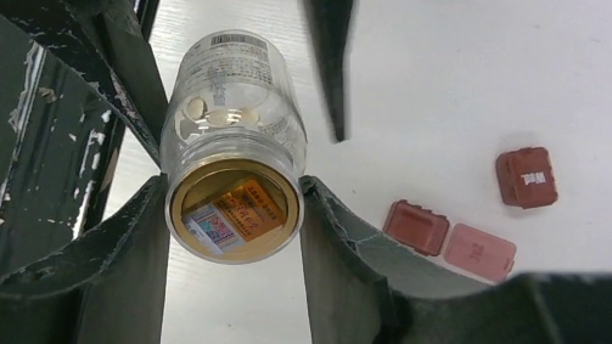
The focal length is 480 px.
Q: the depth at the vial?
A: 135 mm
Q: Find the real distance, not the image one, between the red box at pixel (526,178) and the vial at pixel (234,133).
A: 266 mm
Q: I'm curious how wide the vial is.
A: 46 mm
Q: Work out how far the red box at pixel (526,178) is from the camera's viewpoint.
A: 316 mm
